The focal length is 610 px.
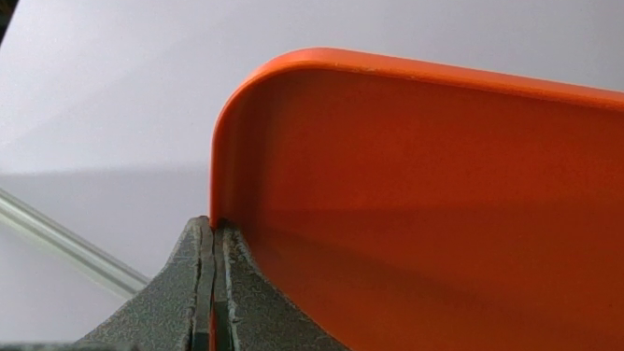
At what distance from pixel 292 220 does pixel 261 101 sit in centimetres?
3.2

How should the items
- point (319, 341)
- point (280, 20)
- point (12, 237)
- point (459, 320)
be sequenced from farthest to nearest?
point (12, 237) → point (280, 20) → point (459, 320) → point (319, 341)

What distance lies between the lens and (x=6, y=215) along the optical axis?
0.83 metres

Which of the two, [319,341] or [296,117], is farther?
[296,117]

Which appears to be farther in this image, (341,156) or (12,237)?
(12,237)

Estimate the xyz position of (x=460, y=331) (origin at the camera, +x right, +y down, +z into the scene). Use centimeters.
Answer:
(3.6, 3.9, 16.1)

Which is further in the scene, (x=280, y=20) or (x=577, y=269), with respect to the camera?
(x=280, y=20)

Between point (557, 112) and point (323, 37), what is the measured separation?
643 millimetres

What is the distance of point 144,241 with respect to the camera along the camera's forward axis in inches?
32.60

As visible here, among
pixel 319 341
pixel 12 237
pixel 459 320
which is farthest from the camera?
pixel 12 237

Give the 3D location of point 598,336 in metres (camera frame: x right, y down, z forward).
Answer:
(0.068, 0.039, 0.159)

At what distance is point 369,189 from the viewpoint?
14.6 centimetres

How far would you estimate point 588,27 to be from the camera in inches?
28.13

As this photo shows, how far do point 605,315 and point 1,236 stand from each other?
81.1cm

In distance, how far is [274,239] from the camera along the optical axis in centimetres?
15.3

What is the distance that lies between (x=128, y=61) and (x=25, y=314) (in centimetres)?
35.4

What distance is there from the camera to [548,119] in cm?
13.5

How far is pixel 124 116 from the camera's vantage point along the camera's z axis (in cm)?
80.8

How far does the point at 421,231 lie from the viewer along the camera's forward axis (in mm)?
150

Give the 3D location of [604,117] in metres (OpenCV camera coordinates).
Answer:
(0.059, -0.012, 0.135)

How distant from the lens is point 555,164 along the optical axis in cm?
14.0

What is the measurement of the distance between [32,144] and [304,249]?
79.4 centimetres
